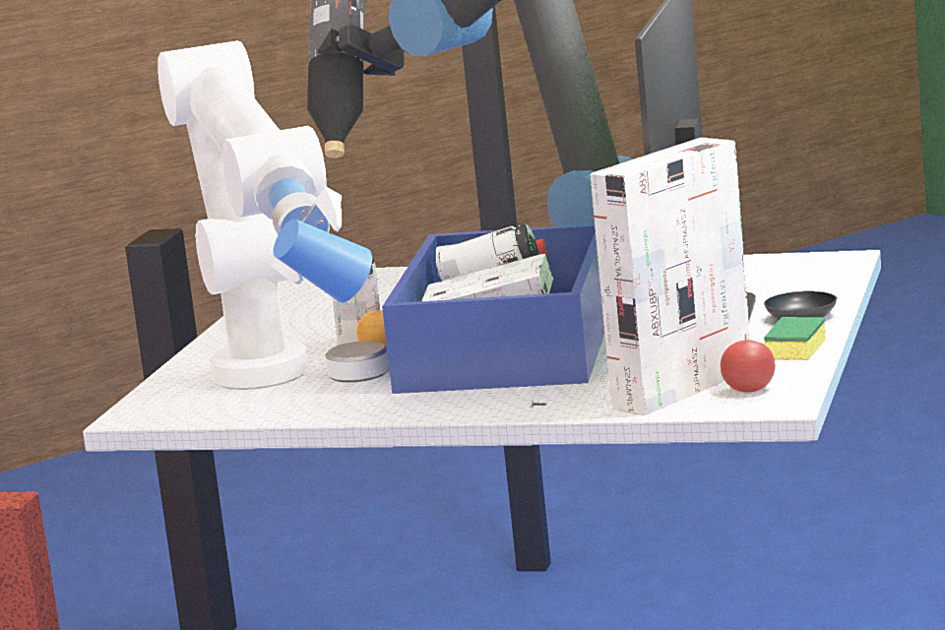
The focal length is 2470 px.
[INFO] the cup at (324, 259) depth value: 2.91m
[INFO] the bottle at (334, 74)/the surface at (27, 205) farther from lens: The surface at (27, 205)
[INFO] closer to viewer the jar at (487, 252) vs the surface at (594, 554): The jar at (487, 252)
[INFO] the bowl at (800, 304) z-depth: 3.42m
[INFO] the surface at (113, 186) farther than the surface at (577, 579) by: 1.08m
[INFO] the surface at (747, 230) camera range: 7.07m
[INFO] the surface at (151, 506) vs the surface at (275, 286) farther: The surface at (151, 506)
